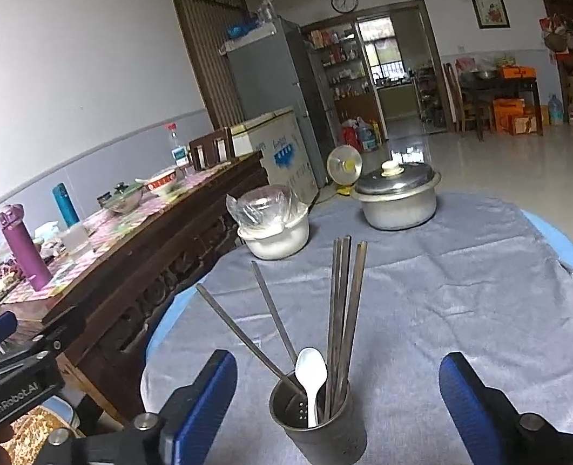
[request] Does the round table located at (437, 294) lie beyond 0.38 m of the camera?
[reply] Yes
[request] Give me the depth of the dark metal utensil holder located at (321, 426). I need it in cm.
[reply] 24.8 cm
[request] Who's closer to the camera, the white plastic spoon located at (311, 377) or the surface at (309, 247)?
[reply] The white plastic spoon located at (311, 377)
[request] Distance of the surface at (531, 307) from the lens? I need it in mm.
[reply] 379 mm
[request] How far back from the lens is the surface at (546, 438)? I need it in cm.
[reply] 5.7 cm
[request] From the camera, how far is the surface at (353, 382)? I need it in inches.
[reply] 15.6 in
